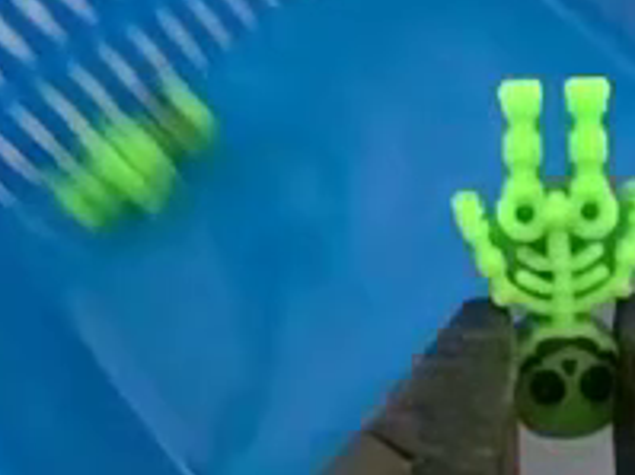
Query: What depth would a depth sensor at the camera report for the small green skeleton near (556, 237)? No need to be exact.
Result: 4 in
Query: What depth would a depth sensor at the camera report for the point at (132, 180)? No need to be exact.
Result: 8 in
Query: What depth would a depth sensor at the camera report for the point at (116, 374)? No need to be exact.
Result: 8 in
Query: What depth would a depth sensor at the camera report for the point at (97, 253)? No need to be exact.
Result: 9 in
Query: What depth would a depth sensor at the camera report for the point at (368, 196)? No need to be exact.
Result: 8 in
